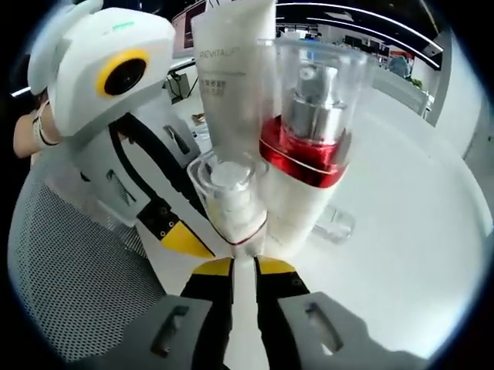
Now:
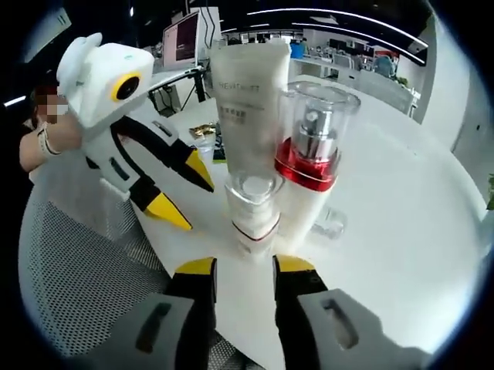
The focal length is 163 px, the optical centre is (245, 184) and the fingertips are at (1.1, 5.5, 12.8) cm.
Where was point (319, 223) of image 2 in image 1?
[322, 225]
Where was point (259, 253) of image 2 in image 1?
[244, 261]
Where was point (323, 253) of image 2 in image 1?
[324, 260]
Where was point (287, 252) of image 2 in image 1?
[278, 256]
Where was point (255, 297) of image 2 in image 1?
[239, 304]
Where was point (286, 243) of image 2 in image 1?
[281, 248]
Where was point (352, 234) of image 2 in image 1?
[359, 239]
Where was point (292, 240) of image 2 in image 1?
[288, 245]
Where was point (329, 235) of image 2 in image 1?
[333, 240]
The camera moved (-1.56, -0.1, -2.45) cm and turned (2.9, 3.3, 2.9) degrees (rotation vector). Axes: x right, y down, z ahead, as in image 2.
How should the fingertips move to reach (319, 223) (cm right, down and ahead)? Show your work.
Same point in image 1: (322, 225)
Lens distortion: small
With the camera's turn undone = (322, 225) rotated by (-2.9, -3.3, -2.9) degrees = (314, 229)
Disparity in y = 229 - 223 = 6 px, too small to triangulate
Estimated depth ≈ 18.6 cm
Right of the camera ≈ 9.3 cm
Down from the camera ≈ 5.0 cm
Offset = (right, down, depth) - fingertips = (9.3, 5.0, 18.6) - (1.1, 5.5, 12.8) = (8.2, -0.5, 5.8) cm
Would closing now pinch that exact spot? no
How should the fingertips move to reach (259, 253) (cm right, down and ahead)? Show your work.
Same point in image 1: (244, 261)
Lens distortion: small
With the camera's turn undone = (244, 261) rotated by (-2.9, -3.3, -2.9) degrees = (239, 272)
Disparity in x = 239 - 259 = -20 px
Pixels from centre = 239 - 245 = -6 px
Depth = (focal length × move right - pixels from centre × move ahead) / disparity = (163 × (-1.56) - (-6) × (-2.45)) / (-20) = (-254.28 - 14.7) / (-20) = -268.98 / (-20) = 13.4 cm
Right of the camera ≈ 1.2 cm
Down from the camera ≈ 6.2 cm
Offset = (right, down, depth) - fingertips = (1.2, 6.2, 13.4) - (1.1, 5.5, 12.8) = (0.1, 0.7, 0.6) cm
Would closing now pinch that exact spot? maybe
